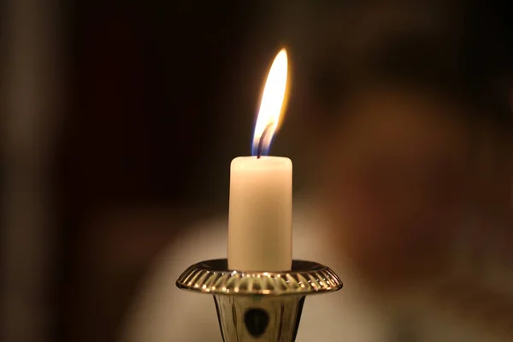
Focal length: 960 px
Question: How far does the holder rim seen at (258, 281) lie from the point of view of this shot?
[a] 31.3 cm
[b] 55.4 cm
[c] 98.2 cm
Answer: a

Question: Judge whether the candle wick seen at (262, 140) lies more than 80 cm away from the camera.
[a] No
[b] Yes
Answer: a

Question: hey which is further back, the candle flame seen at (271, 105) or pixel (143, 114)
[a] the candle flame seen at (271, 105)
[b] pixel (143, 114)
Answer: b

